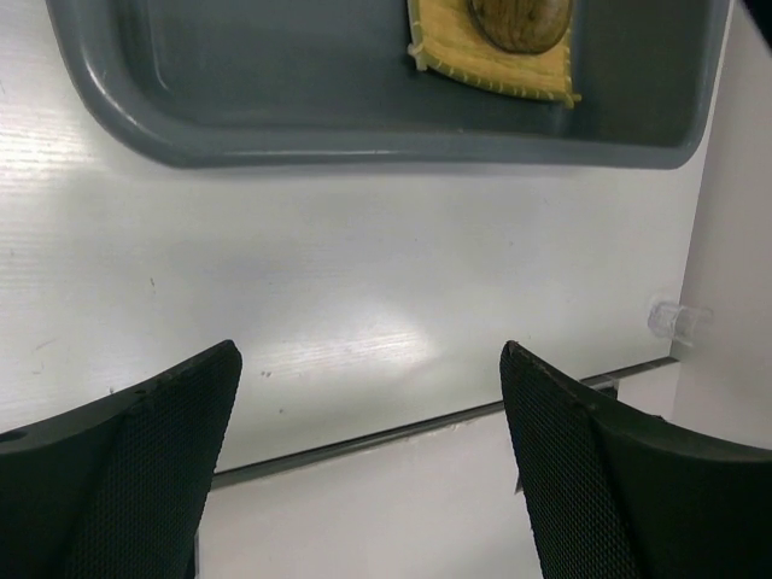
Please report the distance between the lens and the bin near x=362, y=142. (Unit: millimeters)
257mm
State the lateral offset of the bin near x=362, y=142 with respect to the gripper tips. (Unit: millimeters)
8mm to the left
